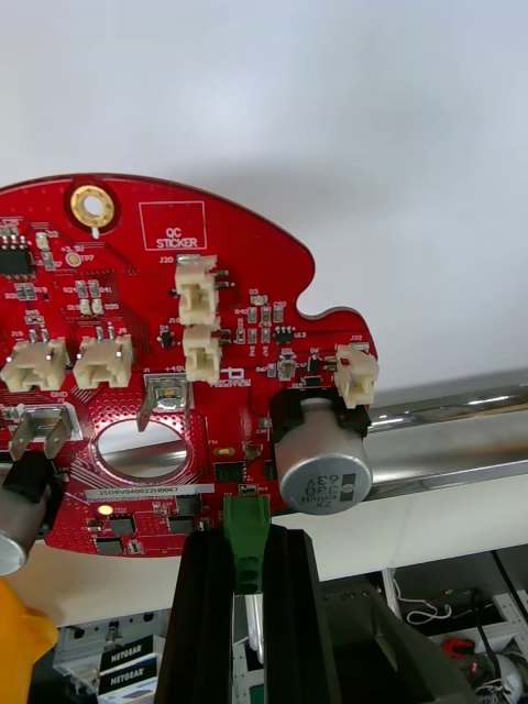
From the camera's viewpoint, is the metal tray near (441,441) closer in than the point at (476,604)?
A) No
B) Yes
B
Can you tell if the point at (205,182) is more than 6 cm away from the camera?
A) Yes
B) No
A
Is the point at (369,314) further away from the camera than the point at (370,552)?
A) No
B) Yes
A
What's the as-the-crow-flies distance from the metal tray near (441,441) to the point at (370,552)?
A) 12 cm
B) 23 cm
A
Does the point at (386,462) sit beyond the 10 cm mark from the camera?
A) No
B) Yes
B
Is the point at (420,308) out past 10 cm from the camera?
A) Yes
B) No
A
